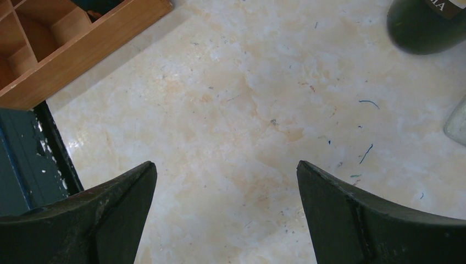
fingertip-to-green bottle lateral offset: 16.5 centimeters right
the wooden compartment tray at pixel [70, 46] side-to-side offset from the jaws: 18.6 centimeters left
forward end effector travel left to the wooden compartment tray: 17.5 centimeters
